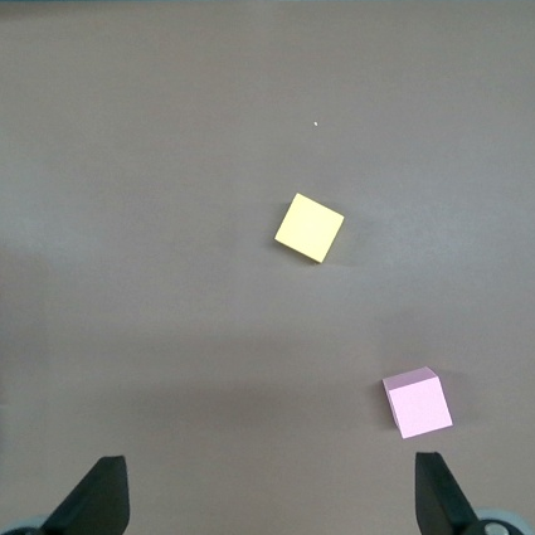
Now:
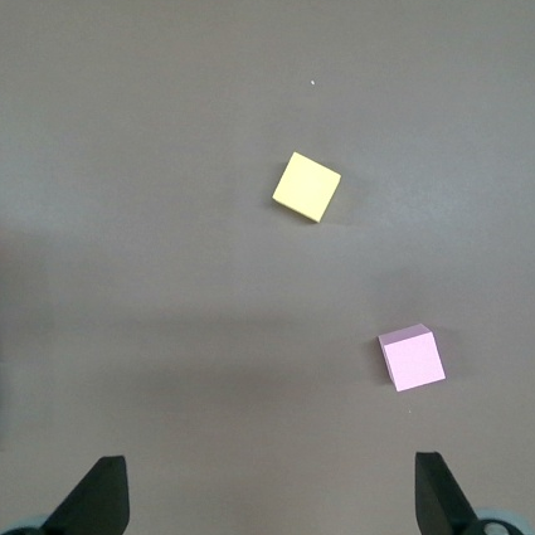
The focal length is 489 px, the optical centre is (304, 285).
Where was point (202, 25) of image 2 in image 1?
[205, 68]
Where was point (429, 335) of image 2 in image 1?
[435, 379]
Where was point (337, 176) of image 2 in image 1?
[341, 217]
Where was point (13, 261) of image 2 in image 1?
[10, 300]
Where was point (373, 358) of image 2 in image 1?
[377, 402]
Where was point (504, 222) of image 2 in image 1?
[510, 263]
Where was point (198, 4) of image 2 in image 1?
[202, 47]
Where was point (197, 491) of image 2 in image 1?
out of view
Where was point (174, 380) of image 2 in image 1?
[172, 424]
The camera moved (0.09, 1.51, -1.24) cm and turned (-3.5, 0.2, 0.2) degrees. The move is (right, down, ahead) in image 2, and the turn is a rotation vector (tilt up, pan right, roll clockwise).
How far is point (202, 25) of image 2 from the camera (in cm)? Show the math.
In image 1: (205, 68)
Lens distortion: small
With the camera's turn undone = (205, 68) rotated by (3.5, -0.2, -0.2) degrees = (199, 31)
Shift in y = 31 - 25 = 6 px, too small to triangulate
Estimated depth ~ 62.2 cm
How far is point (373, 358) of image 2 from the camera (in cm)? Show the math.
In image 1: (377, 402)
Lens distortion: small
With the camera's turn undone = (377, 402) rotated by (3.5, -0.2, -0.2) degrees = (375, 371)
Shift in y = 371 - 358 = 13 px
Pixels from centre = 371 - 285 = 86 px
Depth = (focal length * move down - pixels from centre * move ahead) / shift = (489 * 1.51 - 86 * (-1.24)) / 13 = (738.39 - (-106.64)) / 13 = 845.03 / 13 = 65.0 cm
